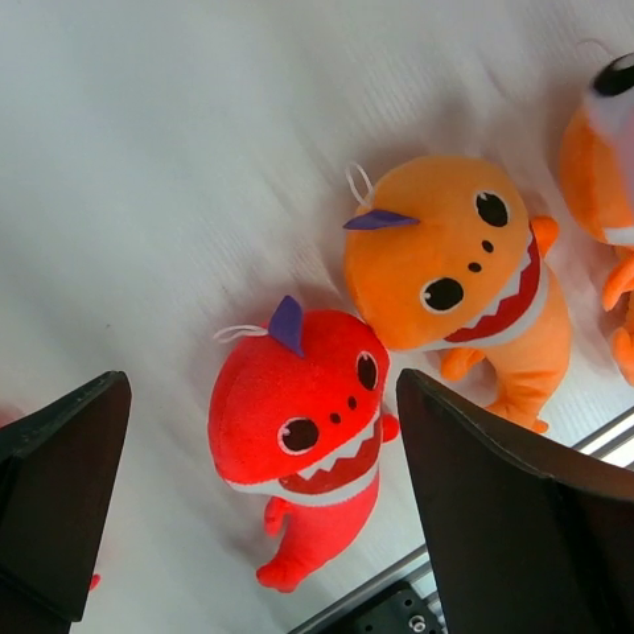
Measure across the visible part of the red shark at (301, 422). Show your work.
Actual size ≈ 15.7 cm
Edges: (267, 531), (337, 312)
Size in pixels = √((337 − 267)² + (531 − 312)²) = 230 px
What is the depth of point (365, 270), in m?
0.299
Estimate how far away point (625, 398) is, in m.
0.414
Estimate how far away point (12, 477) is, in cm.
8.2
